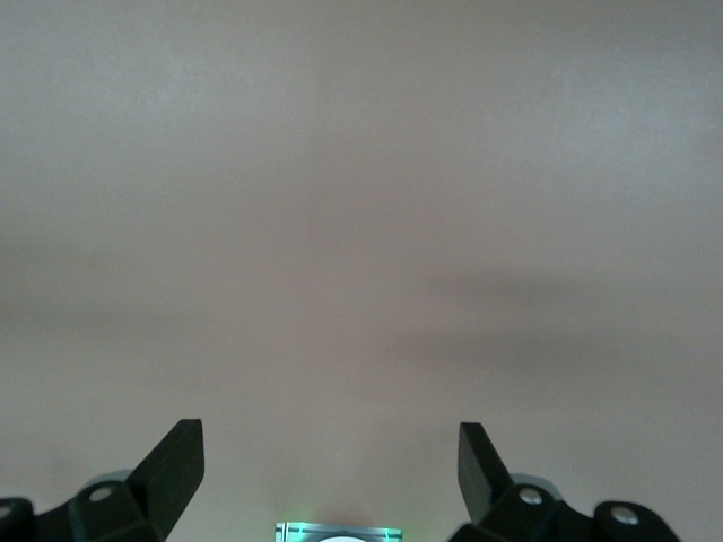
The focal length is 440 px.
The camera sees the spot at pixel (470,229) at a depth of 564 mm.
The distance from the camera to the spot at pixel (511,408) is 628 mm.
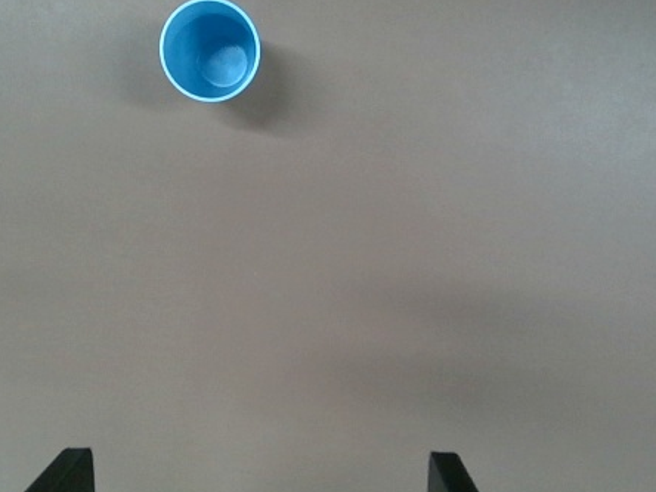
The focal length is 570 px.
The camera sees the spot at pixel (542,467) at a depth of 683 mm.
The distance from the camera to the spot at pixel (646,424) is 683 mm.
